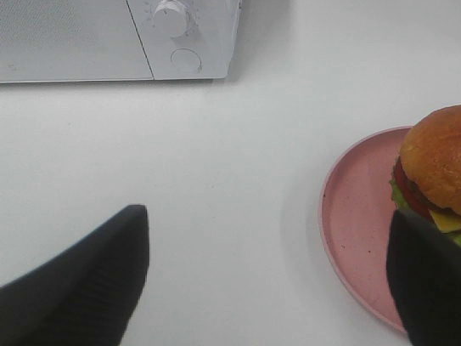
- would 10 cm of forward travel leave the gripper short of the pink plate located at (356, 218)
Reply YES or NO.
- YES
- Determine if the pink plate located at (356, 218) is positioned left of the end effector. Reply YES or NO.
- NO
